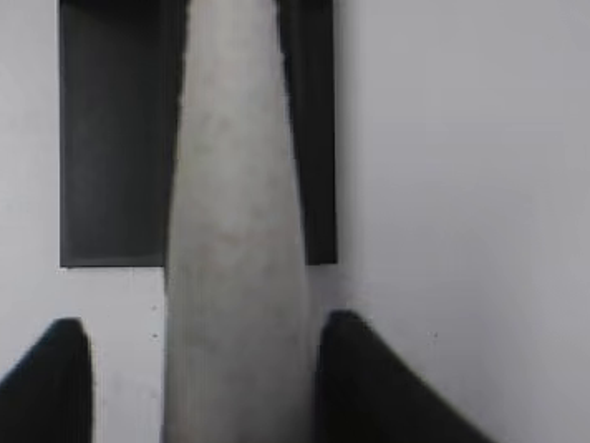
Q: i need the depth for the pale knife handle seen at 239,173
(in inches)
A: Roughly 3.6 inches from the viewpoint.
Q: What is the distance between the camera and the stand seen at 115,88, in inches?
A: 8.8 inches or so.
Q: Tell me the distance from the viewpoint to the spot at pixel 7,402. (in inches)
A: The spot at pixel 7,402 sits about 3.5 inches away.
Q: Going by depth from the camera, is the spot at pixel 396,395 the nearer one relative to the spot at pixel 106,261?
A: yes
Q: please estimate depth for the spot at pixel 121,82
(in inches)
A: Its depth is about 8.8 inches.
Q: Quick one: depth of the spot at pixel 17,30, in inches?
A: Its depth is about 8.7 inches.
